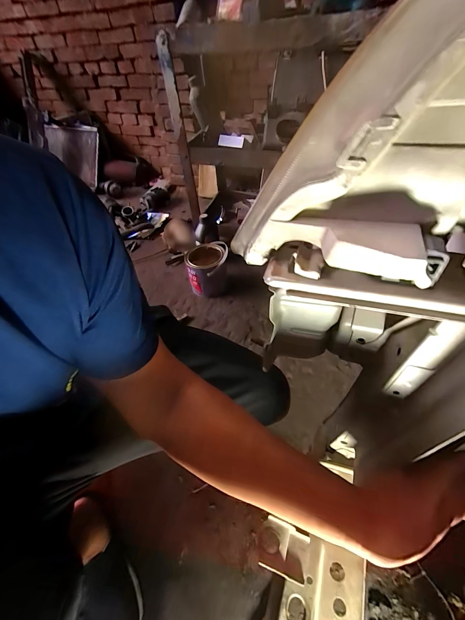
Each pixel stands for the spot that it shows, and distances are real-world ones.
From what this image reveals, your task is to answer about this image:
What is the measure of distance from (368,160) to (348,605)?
0.468 m

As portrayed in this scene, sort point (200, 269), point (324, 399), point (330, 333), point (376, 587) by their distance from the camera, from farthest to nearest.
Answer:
1. point (200, 269)
2. point (324, 399)
3. point (376, 587)
4. point (330, 333)

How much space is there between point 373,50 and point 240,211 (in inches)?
49.58

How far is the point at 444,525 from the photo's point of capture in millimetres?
283

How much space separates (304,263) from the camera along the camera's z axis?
0.199 m

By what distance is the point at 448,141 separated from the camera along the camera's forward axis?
0.519ft

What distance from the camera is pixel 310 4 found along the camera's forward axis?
85.0 cm

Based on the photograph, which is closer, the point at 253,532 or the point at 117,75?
the point at 253,532

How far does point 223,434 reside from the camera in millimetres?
330

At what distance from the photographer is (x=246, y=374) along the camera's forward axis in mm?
535

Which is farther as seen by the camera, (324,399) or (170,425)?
(324,399)

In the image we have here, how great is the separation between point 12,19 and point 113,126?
2.141ft

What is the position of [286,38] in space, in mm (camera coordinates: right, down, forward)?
(150, -750, 768)

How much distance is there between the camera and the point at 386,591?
551 mm

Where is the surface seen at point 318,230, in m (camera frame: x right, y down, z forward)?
(0.058, -0.053, 0.187)

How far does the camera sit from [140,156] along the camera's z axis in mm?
1935

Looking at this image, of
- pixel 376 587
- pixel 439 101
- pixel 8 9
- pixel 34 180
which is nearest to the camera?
pixel 439 101

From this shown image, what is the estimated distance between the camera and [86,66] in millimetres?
1617

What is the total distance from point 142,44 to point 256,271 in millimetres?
1328

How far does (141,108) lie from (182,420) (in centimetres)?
197.8

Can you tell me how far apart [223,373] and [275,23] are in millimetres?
946

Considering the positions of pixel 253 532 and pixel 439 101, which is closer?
pixel 439 101

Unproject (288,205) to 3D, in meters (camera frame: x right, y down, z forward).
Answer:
(0.039, -0.072, 0.191)
